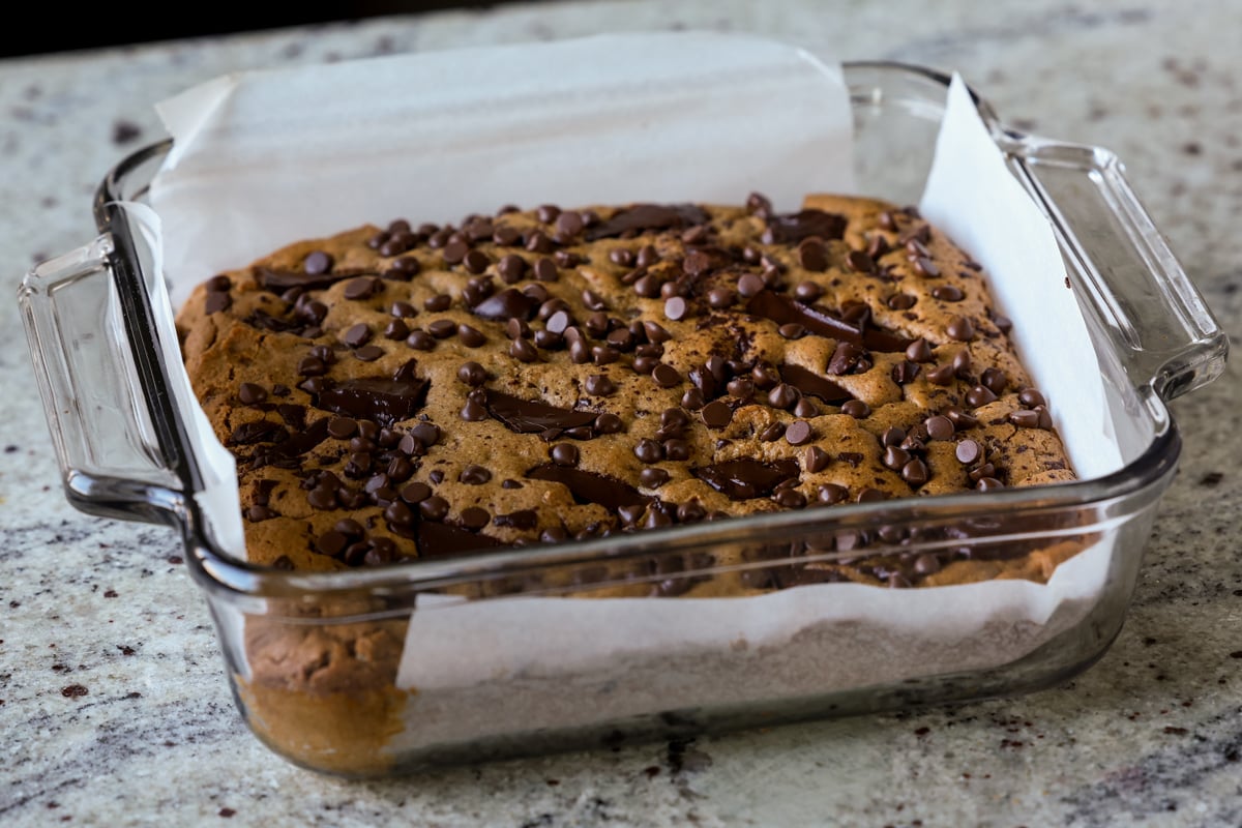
Which one's further back, the chocolate chunk at (822,322) or the glass baking dish? Return JSON.
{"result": "chocolate chunk"}
